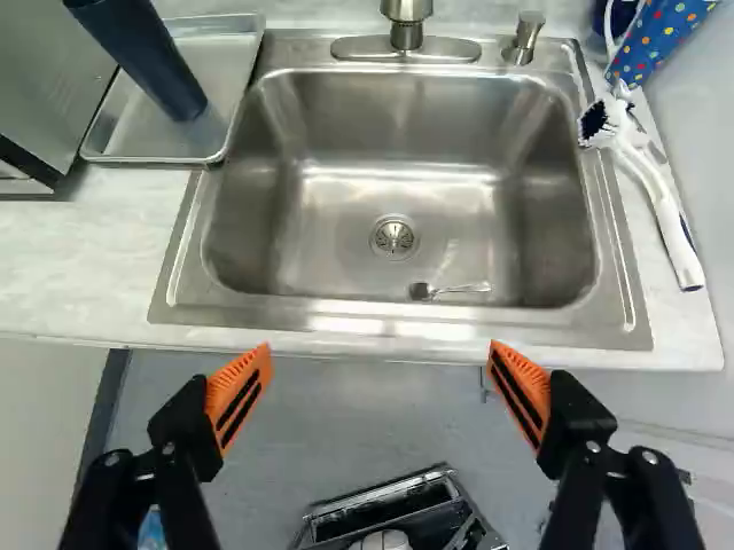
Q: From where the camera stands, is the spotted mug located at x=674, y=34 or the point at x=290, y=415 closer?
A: The spotted mug located at x=674, y=34.
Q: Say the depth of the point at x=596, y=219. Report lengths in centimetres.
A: 37.1 centimetres.
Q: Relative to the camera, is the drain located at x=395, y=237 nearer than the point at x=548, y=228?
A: No.
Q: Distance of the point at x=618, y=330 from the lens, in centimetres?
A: 32.7 centimetres.
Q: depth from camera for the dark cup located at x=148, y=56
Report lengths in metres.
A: 0.334 metres.
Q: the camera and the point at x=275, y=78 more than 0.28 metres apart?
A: Yes.
